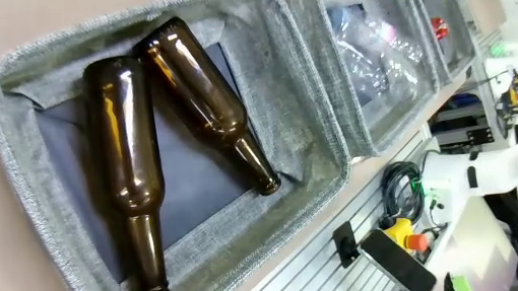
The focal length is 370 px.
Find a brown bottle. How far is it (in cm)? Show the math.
Position in the image: (210, 108)
Edges: (190, 128), (235, 96)
Size in pixels = sqrt((235 - 190)**2 + (128 - 96)**2) = 55 px
Real size ~ 5.1 cm
Distance from the camera = focal length * real size / size in pixels = 370 * 5.1 / 55 = 34.3 cm
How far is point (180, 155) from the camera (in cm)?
34.0
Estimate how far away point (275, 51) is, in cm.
35.9
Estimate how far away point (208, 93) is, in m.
0.308
